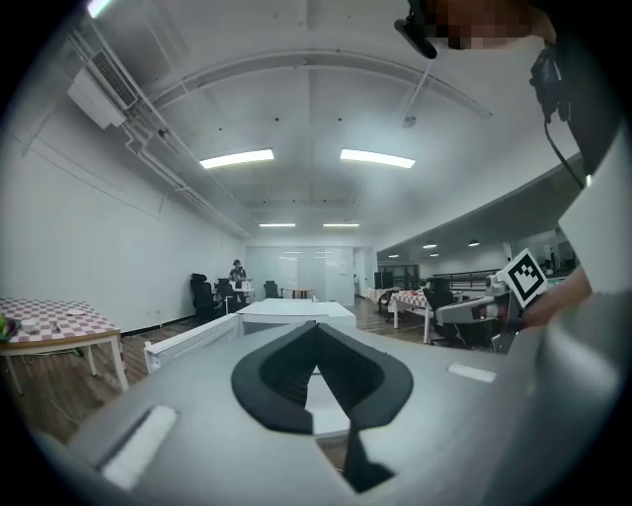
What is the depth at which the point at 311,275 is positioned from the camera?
6079mm

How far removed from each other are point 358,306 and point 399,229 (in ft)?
10.95

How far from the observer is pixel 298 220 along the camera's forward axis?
643.4 cm

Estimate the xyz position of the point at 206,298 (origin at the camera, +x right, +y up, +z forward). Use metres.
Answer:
(-2.403, -1.041, 2.780)

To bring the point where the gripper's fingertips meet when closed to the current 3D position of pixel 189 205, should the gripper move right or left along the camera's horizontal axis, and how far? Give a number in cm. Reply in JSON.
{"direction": "left", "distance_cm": 326.3}

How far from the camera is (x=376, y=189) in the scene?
434.0cm

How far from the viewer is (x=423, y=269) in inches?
265.11

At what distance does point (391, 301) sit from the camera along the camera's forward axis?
3.16m

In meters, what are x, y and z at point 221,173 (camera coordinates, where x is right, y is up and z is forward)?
(-2.601, 2.165, 3.438)

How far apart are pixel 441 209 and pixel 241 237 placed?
6.97m

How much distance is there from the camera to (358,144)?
8.890 ft

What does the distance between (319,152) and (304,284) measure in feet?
15.38

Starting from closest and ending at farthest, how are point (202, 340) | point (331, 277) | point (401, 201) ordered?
1. point (202, 340)
2. point (401, 201)
3. point (331, 277)

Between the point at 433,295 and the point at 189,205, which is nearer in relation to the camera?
the point at 433,295

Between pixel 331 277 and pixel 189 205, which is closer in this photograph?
pixel 189 205

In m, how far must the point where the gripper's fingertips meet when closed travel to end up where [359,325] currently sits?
4.02

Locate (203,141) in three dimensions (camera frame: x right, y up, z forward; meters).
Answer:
(-2.369, 2.329, 2.275)

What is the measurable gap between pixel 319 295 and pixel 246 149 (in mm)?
5394

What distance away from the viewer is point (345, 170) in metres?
3.59

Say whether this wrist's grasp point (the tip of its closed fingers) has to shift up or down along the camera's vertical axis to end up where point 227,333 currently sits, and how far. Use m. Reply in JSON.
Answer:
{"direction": "down", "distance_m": 0.223}

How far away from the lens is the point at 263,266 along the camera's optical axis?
6.06 metres

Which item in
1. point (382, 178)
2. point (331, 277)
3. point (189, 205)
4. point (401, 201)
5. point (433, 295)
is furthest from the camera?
point (331, 277)

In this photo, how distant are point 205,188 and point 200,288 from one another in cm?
285.5

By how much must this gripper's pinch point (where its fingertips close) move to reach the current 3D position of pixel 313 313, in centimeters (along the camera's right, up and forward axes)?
(-1.8, -19.2, 45.3)

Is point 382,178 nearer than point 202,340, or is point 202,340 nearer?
point 202,340

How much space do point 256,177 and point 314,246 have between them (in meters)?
3.53

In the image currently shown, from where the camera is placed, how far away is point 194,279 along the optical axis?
2.74 meters
